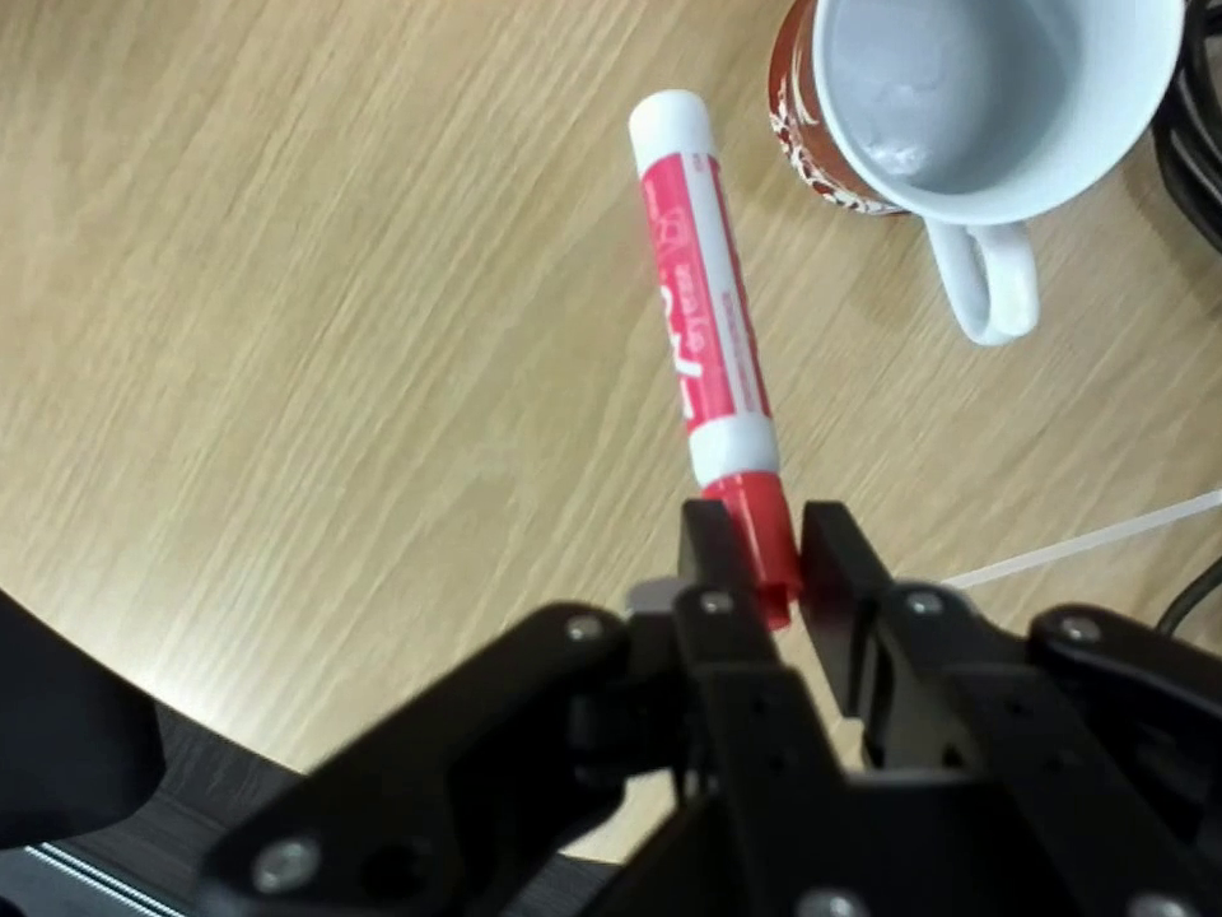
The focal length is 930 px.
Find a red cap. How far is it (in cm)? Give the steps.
Location: (752, 492)
Edges: (736, 475), (795, 598)
Apparent size = sqrt((795 - 736)^2 + (598 - 475)^2) = 136 px
Physical size ≈ 2.4 cm
Distance from the camera = focal length * physical size / apparent size = 930 * 2.4 / 136 = 16.4 cm
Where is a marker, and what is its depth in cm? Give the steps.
Location: (730, 431)
Edges: (677, 368), (757, 353)
Apparent size = sqrt((757 - 677)^2 + (368 - 353)^2) = 81 px
Physical size ≈ 1.6 cm
Distance from the camera = focal length * physical size / apparent size = 930 * 1.6 / 81 = 18.4 cm
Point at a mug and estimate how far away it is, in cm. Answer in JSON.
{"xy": [961, 106], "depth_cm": 32.5}
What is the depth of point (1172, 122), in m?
0.304
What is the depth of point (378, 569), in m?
0.391
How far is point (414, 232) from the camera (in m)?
0.354
